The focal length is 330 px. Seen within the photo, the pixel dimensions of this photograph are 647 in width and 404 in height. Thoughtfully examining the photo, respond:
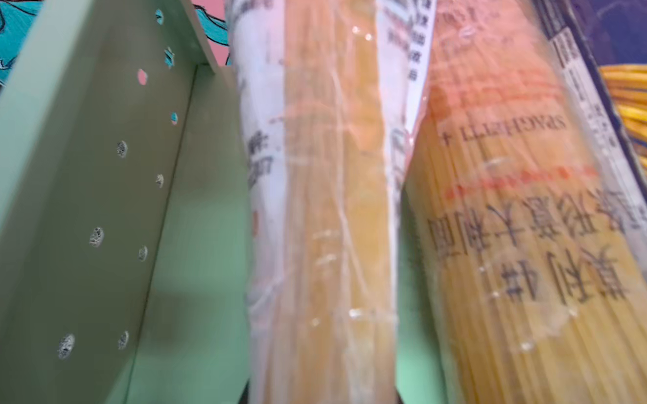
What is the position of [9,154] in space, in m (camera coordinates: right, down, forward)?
(-0.067, -0.010, 0.069)

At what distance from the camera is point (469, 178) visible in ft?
0.39

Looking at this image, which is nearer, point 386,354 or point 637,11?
point 386,354

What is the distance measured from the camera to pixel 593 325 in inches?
3.84

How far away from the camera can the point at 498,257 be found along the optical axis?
0.11m

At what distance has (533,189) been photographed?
112mm

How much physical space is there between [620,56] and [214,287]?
183 mm

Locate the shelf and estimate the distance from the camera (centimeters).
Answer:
(62,240), 9.3 centimeters

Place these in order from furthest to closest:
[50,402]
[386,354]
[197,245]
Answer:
[197,245] > [50,402] > [386,354]

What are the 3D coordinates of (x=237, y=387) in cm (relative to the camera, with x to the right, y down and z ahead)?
(-3.3, 6.5, 13.2)

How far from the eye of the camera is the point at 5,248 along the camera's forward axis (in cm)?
6.7

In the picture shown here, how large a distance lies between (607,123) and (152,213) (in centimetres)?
18.4

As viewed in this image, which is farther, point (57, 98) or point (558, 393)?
point (558, 393)

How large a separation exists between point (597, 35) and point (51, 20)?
188mm

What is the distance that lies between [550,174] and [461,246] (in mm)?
38

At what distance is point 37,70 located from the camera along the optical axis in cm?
7.5

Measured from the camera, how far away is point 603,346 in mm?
96

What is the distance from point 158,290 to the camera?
0.14 m

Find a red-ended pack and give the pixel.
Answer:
(316, 189)
